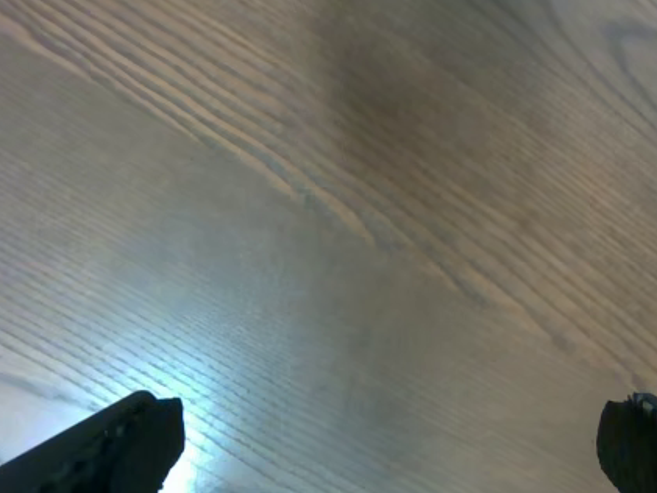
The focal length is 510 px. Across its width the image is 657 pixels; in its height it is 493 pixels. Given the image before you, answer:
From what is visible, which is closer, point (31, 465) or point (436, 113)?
point (31, 465)

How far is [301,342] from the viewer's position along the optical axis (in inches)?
14.33

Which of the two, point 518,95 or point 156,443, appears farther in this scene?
point 518,95

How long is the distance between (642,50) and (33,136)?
462 mm

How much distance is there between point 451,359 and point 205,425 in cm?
18.0

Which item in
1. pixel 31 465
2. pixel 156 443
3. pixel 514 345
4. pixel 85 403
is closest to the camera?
pixel 31 465

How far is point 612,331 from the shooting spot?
38.5cm

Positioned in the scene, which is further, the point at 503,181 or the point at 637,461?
the point at 503,181

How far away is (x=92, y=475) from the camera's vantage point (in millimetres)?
83

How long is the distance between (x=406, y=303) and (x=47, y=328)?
23.8 centimetres

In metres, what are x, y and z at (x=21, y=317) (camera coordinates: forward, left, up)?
(0.349, 0.194, -0.045)

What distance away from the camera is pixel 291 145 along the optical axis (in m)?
0.366

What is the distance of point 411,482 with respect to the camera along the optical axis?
36.9cm

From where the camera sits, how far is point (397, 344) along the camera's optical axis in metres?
0.370

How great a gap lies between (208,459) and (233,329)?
8.9 centimetres

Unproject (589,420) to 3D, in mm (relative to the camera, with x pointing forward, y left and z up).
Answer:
(382, -209, -140)

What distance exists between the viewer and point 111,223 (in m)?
0.355

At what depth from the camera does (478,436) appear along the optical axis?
37.4cm

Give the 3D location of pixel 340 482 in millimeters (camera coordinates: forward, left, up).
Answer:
(365, -10, -170)

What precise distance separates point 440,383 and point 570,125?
0.748 feet

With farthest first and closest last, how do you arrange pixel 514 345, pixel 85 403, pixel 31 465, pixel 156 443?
pixel 514 345, pixel 85 403, pixel 156 443, pixel 31 465

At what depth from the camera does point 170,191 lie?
0.358m

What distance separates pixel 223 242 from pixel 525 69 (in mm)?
265
